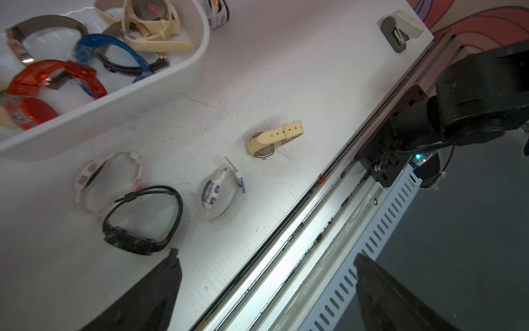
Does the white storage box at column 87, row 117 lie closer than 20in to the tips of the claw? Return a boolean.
True
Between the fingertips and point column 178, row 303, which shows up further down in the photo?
Point column 178, row 303
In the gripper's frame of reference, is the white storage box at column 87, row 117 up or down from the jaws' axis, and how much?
Up by 1.9in
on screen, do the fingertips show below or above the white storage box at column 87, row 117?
Below
